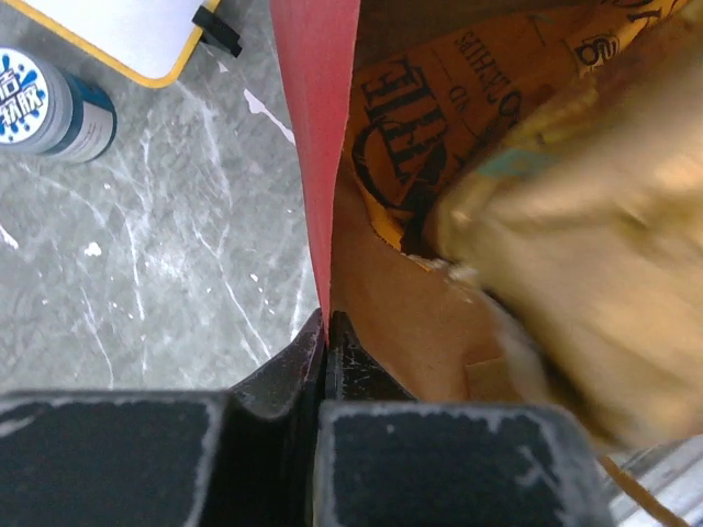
**Question:** Is pixel <377, 428> nearer to the point the photo was taken from than pixel <84, 216>? True or false?
**Answer:** True.

**Question:** Which of these two is further from the camera: pixel <201, 70>, pixel <609, 40>?
**Answer:** Pixel <201, 70>.

**Question:** distance from camera to pixel <669, 480>?
**Answer:** 0.353 m.

**Question:** Let me know the depth of pixel <194, 184>.
**Answer:** 0.341 m.

**Question:** Pixel <79, 233> is less than 0.14 m from camera, true? True or false?
**Answer:** False.

